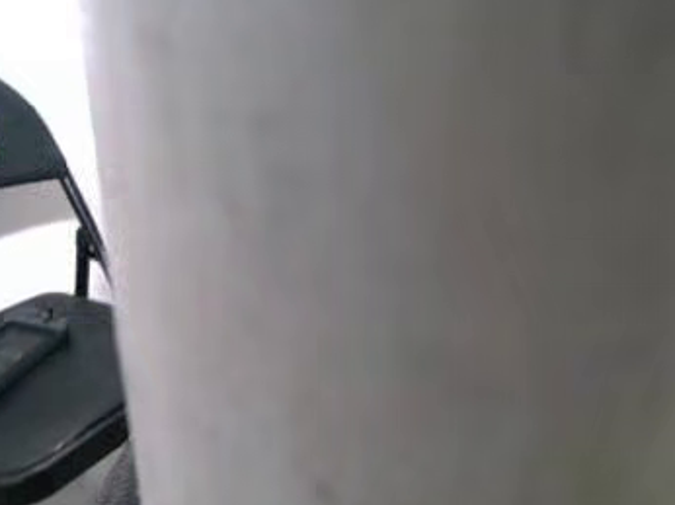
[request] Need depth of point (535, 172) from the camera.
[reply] 4.8cm.
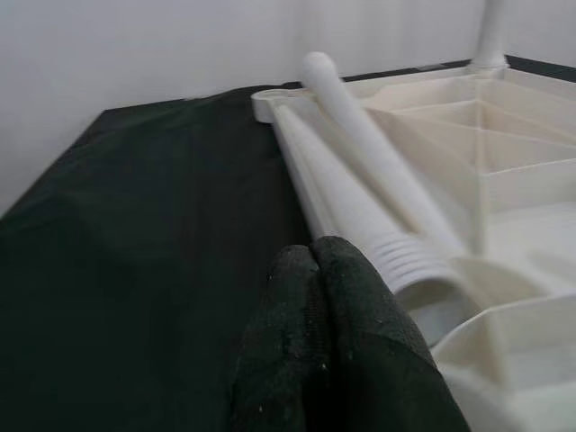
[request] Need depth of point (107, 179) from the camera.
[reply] 41.2cm.
